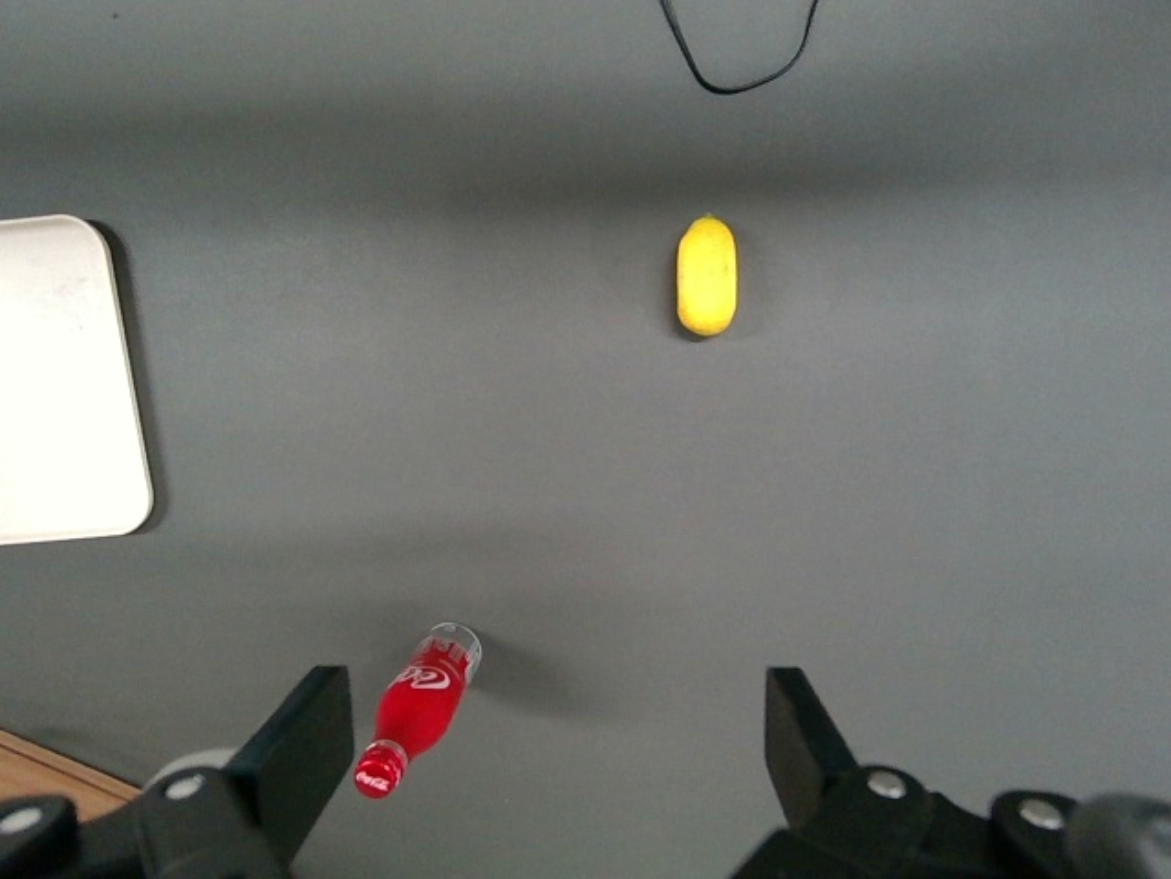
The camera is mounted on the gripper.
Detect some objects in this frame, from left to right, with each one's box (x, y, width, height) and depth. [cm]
- red Coca-Cola bottle: [355, 623, 126, 175]; 48.9 cm
- yellow plastic object: [677, 214, 60, 123]; 50.7 cm

